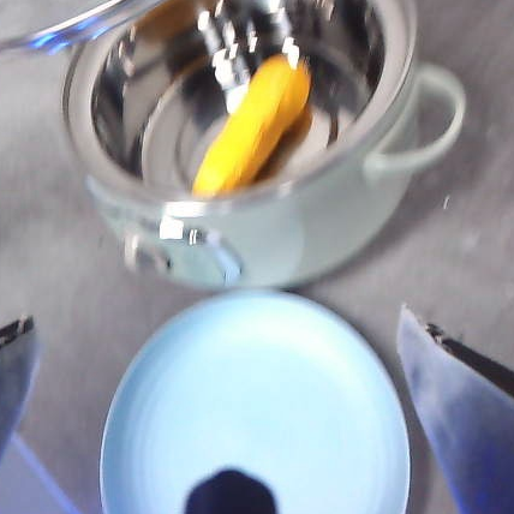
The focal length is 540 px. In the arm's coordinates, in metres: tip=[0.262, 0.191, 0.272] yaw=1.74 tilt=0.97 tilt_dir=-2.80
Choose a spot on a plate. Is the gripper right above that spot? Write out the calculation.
Plate: at (255, 410)
Spot straight below the gripper: (310, 483)
Gap right in the picture ≈ -0.034 m
Gap up in the picture ≈ 0.046 m
Picture right, in the arm's axes = (cos(yaw), sin(yaw)) = (cos(1.74), sin(1.74)) = (-0.168, 0.986)
Picture up, in the arm's axes = (-sin(yaw), cos(yaw)) = (-0.986, -0.168)
Move = gap right × picture right + gap up × picture up = -0.034 × (-0.168, 0.986) + 0.046 × (-0.986, -0.168) = (-0.040, -0.041) m
Goal = tip + move = (0.262, 0.191) + (-0.040, -0.041) = (0.222, 0.150) m
Distance to move = √((-0.040)² + (-0.041)²) = 0.057 m
Lined up (within 0.02 m)? 0.057 ≥ 0.02, so no
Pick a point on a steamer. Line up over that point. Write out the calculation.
Steamer: at (309, 229)
Spot straight below the gripper: (310, 483)
Gap right in the picture ≈ 0.018 m
Gap up in the picture ≈ 0.129 m
Picture right, in the arm's axes = (cos(yaw), sin(yaw)) = (cos(1.74), sin(1.74)) = (-0.168, 0.986)
Picture up, in the arm's axes = (-sin(yaw), cos(yaw)) = (-0.986, -0.168)
Move = gap right × picture right + gap up × picture up = 0.018 × (-0.168, 0.986) + 0.129 × (-0.986, -0.168) = (-0.130, -0.004) m
Goal = tip + move = (0.262, 0.191) + (-0.130, -0.004) = (0.132, 0.187) m
Distance to move = √((-0.130)² + (-0.004)²) = 0.130 m
Already lined up (within 0.02 m)? 0.130 ≥ 0.02, so no
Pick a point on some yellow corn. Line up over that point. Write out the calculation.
Yellow corn: at (251, 123)
Spot straight below the gripper: (310, 483)
Gap right in the picture ≈ -0.016 m
Gap up in the picture ≈ 0.222 m
Picture right, in the arm's axes = (cos(yaw), sin(yaw)) = (cos(1.74), sin(1.74)) = (-0.168, 0.986)
Picture up, in the arm's axes = (-sin(yaw), cos(yaw)) = (-0.986, -0.168)
Move = gap right × picture right + gap up × picture up = -0.016 × (-0.168, 0.986) + 0.222 × (-0.986, -0.168) = (-0.216, -0.053) m
Goal = tip + move = (0.262, 0.191) + (-0.216, -0.053) = (0.046, 0.138) m
Distance to move = √((-0.216)² + (-0.053)²) = 0.222 m
Already lined up (within 0.02 m)? 0.222 ≥ 0.02, so no
